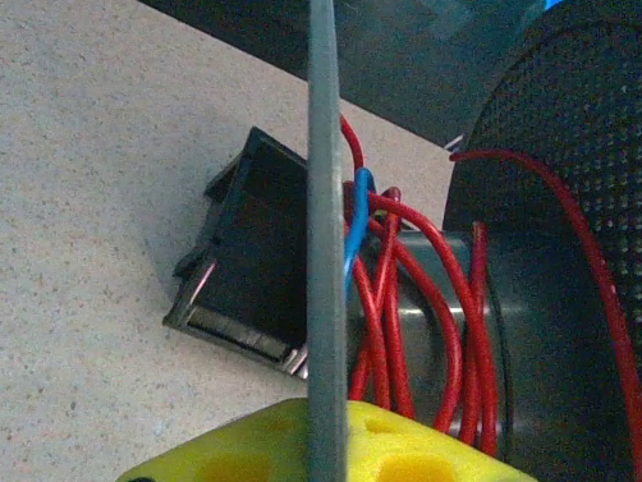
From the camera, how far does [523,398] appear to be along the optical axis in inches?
4.41

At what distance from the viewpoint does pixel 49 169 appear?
1.300 feet

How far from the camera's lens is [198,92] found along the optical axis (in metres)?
0.52

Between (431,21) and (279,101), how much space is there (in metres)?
0.20

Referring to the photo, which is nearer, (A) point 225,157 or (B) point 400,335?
(B) point 400,335

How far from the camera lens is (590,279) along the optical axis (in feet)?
0.38

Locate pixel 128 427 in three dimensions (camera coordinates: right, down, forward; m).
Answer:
(-0.142, 0.137, 0.362)

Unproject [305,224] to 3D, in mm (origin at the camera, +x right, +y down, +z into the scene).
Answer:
(-17, -18, 530)

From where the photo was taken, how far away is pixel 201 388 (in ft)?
1.33

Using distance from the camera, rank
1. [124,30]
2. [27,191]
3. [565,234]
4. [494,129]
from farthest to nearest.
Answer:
1. [124,30]
2. [27,191]
3. [494,129]
4. [565,234]

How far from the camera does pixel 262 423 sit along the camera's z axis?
0.260 feet

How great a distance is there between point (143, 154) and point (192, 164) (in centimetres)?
4.7

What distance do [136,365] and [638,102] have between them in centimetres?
37.1

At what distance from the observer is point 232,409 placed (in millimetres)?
415

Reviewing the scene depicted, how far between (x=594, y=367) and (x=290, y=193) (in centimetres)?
40.2

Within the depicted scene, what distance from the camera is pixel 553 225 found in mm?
134

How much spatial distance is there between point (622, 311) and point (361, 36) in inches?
21.06

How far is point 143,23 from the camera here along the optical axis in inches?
20.03

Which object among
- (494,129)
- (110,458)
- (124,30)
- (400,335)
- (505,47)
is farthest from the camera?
(505,47)

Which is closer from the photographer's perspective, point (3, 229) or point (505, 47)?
point (3, 229)

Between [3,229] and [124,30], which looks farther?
[124,30]

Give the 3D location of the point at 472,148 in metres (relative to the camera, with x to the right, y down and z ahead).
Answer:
(0.055, -0.033, 0.181)

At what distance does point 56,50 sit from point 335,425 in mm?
492
